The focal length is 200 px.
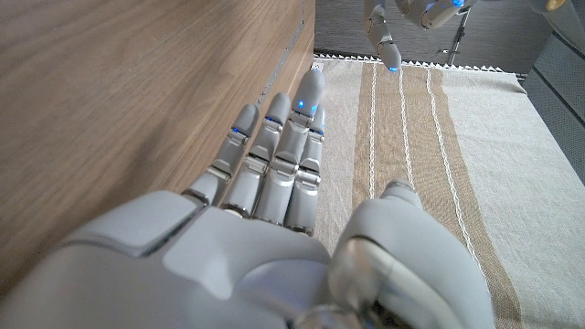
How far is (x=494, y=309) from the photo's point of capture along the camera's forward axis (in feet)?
1.304

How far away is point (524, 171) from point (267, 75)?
2.434ft

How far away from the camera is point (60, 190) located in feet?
0.389

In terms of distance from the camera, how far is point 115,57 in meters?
0.135

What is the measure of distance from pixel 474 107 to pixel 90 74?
99.0 cm

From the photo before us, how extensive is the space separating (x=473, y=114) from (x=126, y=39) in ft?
3.067

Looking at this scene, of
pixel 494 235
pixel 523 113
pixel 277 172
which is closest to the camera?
pixel 277 172

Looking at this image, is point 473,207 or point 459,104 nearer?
point 473,207

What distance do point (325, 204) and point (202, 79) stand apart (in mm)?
407

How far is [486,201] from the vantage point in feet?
1.723

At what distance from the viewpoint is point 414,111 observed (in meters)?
0.728

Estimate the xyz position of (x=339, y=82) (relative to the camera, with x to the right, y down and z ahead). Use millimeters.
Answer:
(181, -343, 848)

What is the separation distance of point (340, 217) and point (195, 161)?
386 mm

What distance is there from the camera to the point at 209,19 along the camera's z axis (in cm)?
21.7

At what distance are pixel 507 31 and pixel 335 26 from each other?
3.955 ft

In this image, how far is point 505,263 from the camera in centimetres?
44.3

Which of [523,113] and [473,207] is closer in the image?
[473,207]

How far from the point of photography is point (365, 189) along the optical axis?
56.0 centimetres

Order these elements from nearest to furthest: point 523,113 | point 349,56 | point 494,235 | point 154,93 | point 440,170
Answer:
1. point 154,93
2. point 494,235
3. point 440,170
4. point 523,113
5. point 349,56

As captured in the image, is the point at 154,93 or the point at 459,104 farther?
the point at 459,104

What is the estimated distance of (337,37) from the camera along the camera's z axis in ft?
5.438

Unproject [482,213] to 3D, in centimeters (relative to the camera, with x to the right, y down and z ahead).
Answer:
(46.6, 9.7, 50.9)

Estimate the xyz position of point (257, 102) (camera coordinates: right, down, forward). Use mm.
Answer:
(-72, -117, 375)
